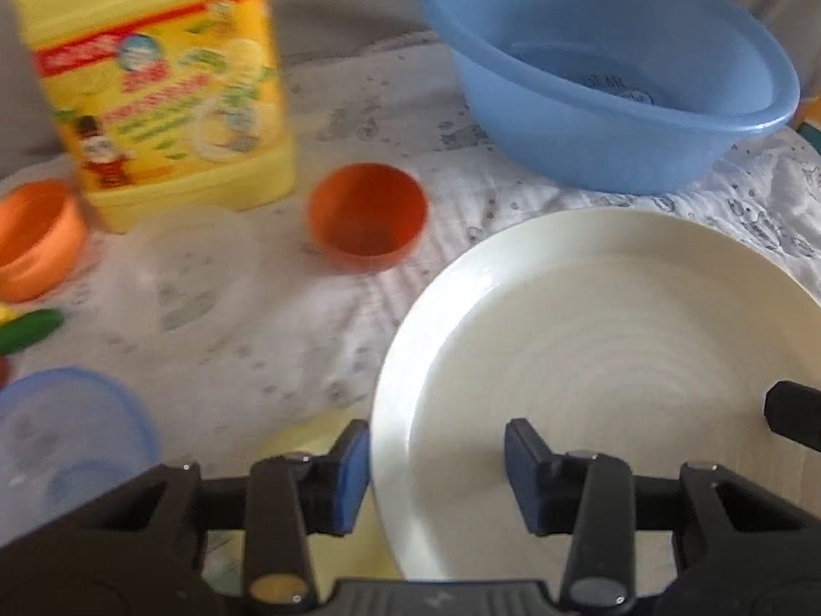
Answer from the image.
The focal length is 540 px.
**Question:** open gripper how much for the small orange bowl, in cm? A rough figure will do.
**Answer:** about 7 cm

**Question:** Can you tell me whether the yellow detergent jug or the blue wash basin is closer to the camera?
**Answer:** the yellow detergent jug

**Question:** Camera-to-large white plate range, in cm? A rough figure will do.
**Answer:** about 18 cm

